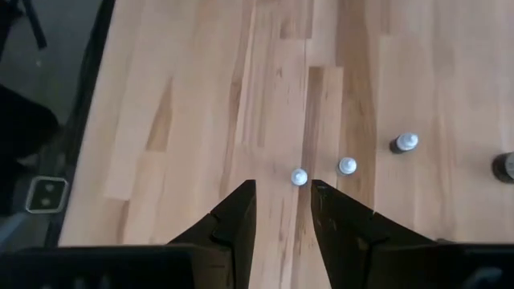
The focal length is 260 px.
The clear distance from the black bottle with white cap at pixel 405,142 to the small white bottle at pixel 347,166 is 0.052m.
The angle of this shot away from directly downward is 15°.
